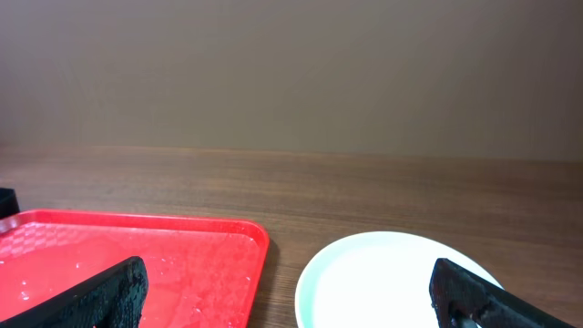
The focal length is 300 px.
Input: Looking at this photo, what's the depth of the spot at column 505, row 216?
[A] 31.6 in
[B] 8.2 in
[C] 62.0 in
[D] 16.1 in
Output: D
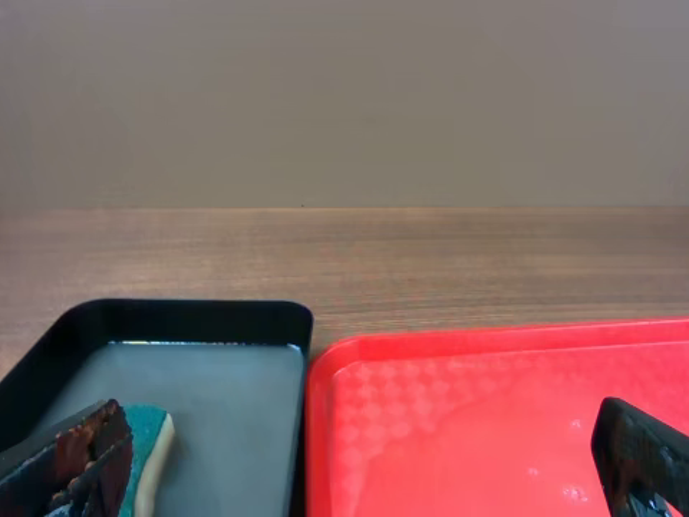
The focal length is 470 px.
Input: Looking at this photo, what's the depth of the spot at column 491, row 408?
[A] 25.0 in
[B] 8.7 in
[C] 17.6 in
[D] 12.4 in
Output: D
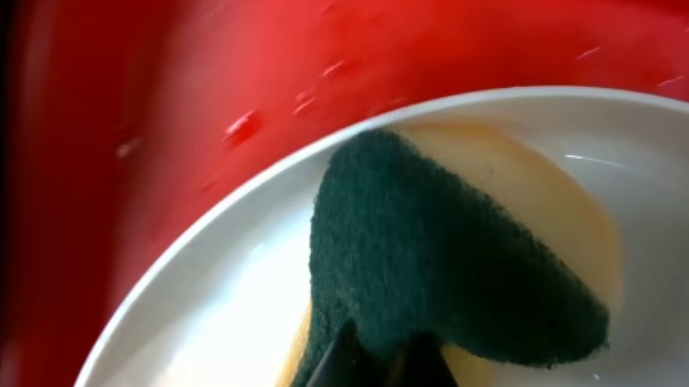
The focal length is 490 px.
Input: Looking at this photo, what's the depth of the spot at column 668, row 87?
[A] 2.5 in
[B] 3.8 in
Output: B
